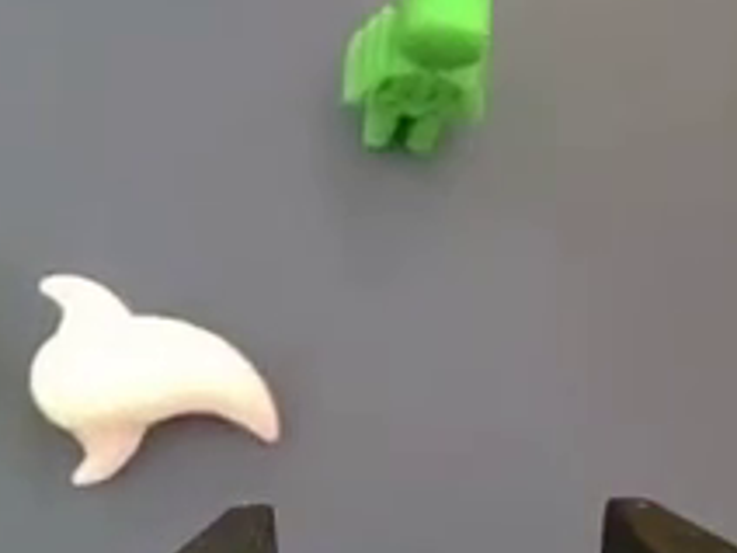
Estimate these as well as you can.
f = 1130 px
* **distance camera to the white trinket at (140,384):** 14 cm.
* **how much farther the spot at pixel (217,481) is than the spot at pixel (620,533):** 5 cm.
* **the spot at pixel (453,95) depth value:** 15 cm.
